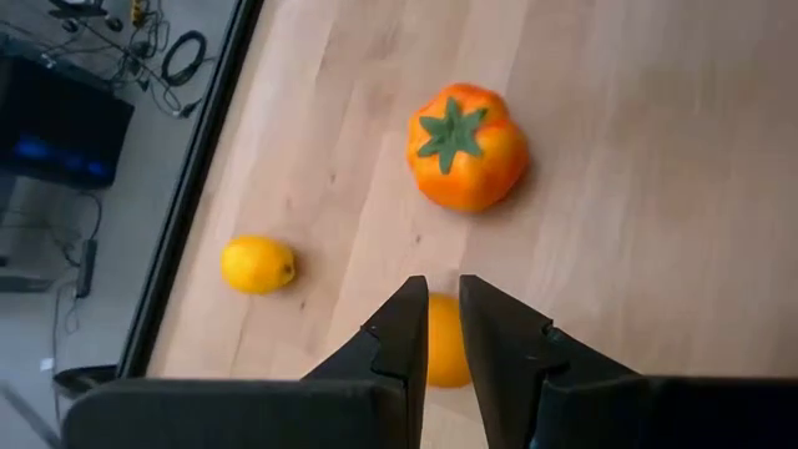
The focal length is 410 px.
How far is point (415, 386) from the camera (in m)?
0.075
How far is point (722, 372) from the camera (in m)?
0.213
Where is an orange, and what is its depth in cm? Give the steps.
Pixel: (444, 343)
Opposite edges: (448, 294), (448, 387)
Apparent size = 387 − 294 = 93 px
Actual size ≈ 5.5 cm
Depth = focal length × actual size / apparent size = 410 × 5.5 / 93 = 24.2 cm
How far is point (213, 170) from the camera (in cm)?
43.3
